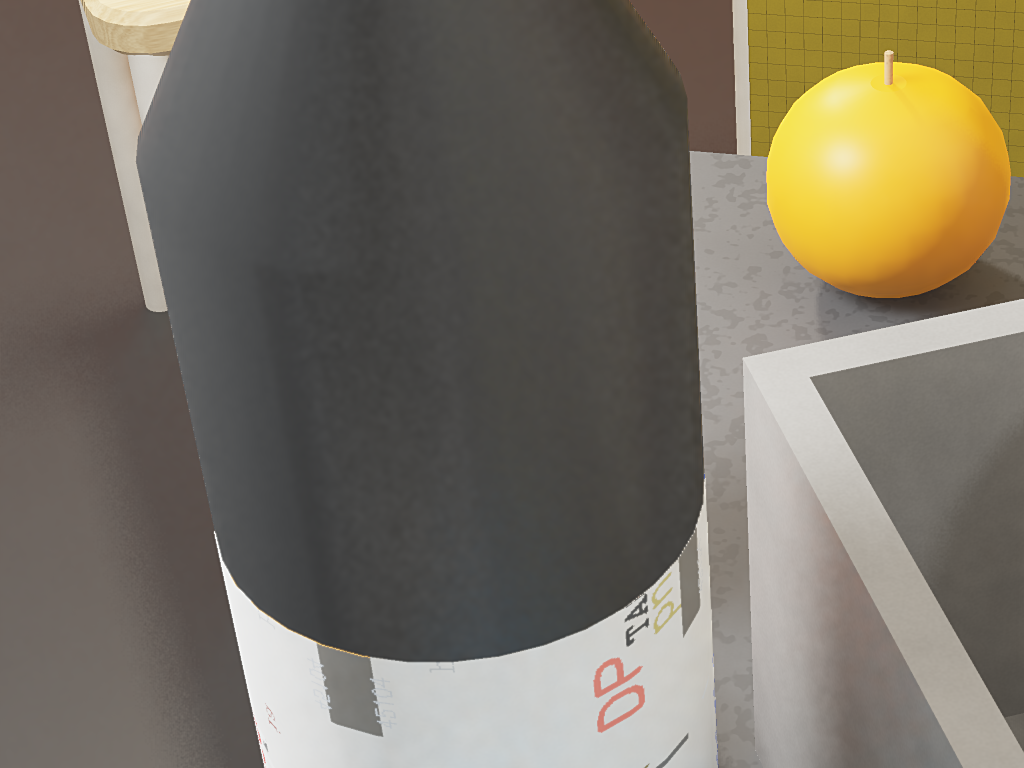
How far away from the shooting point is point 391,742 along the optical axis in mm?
397

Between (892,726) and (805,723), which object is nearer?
(892,726)

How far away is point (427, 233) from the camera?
336mm

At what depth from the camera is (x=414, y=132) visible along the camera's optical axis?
333 millimetres

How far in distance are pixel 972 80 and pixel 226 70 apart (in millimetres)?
774

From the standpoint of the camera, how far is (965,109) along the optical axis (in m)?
0.685

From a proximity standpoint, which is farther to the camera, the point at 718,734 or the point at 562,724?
the point at 718,734

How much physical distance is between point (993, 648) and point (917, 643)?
135 mm

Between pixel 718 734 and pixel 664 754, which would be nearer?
pixel 664 754

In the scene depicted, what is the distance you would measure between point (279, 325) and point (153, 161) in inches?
1.36

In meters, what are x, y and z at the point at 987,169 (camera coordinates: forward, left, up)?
(0.683, -0.139, 0.063)

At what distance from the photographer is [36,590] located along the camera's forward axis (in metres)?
1.652

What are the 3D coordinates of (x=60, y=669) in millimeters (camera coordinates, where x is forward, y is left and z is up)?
(1584, 307, -194)

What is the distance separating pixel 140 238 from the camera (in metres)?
1.873

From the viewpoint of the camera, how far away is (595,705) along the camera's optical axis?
398mm

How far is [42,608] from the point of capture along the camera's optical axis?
64.40 inches

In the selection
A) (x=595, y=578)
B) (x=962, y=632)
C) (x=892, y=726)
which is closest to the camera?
(x=595, y=578)

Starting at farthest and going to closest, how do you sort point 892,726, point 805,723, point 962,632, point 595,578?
point 962,632 → point 805,723 → point 892,726 → point 595,578

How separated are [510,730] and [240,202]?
0.107 metres

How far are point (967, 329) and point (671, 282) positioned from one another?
153 mm

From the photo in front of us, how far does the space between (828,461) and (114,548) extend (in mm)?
1264

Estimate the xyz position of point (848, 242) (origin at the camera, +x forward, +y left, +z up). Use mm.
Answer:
(683, -99, 41)

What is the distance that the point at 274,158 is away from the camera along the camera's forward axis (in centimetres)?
33.8
